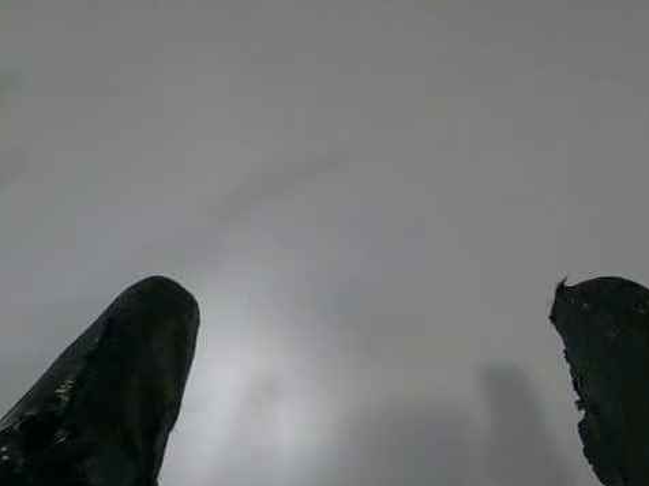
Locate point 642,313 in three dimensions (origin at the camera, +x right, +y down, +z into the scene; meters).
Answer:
(0.046, 0.010, 0.078)

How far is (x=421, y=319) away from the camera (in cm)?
20.4

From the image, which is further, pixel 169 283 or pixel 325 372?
pixel 325 372

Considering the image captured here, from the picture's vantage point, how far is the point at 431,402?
17.7 cm

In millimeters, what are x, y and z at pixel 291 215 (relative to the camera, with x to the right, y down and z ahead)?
(-16, -13, 271)

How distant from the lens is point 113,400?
0.070 metres

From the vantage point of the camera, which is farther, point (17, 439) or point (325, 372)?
point (325, 372)

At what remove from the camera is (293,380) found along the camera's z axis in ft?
0.633

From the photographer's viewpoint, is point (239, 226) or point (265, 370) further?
point (239, 226)

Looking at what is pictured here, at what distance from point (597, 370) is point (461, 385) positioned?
0.324 ft

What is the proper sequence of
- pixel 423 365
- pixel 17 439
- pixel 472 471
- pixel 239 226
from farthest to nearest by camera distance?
pixel 239 226, pixel 423 365, pixel 472 471, pixel 17 439

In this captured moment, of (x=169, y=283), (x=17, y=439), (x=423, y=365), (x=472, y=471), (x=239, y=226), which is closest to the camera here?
(x=17, y=439)

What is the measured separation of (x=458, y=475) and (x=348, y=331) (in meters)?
0.066

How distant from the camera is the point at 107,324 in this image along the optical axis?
0.079 m

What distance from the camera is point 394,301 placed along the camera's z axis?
21.4 cm

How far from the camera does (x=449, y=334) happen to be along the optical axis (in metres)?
0.197

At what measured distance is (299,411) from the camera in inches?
7.22

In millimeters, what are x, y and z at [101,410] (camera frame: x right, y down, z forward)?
(-27, 20, 67)

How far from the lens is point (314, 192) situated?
28.4 cm

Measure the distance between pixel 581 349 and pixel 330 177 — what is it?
21.4 cm

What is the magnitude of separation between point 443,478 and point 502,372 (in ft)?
0.139

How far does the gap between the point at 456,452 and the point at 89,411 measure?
125 millimetres
